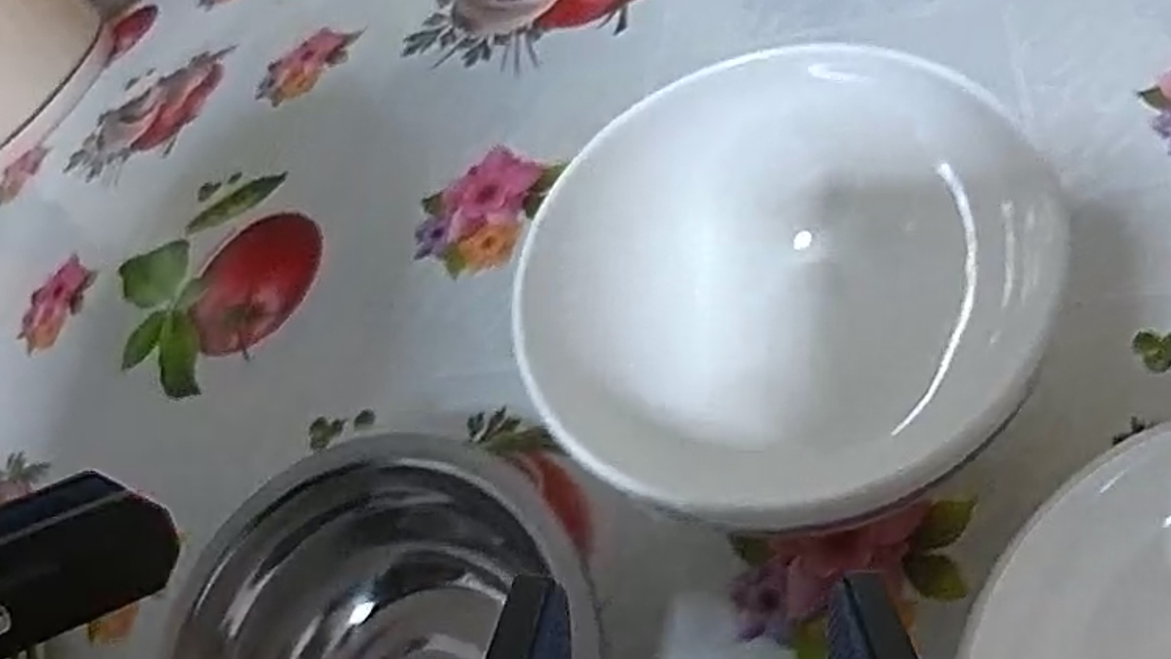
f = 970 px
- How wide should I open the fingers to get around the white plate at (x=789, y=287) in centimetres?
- 10.9 cm
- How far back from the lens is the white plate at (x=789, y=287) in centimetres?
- 21.4 cm
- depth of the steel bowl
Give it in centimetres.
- 24.2 cm
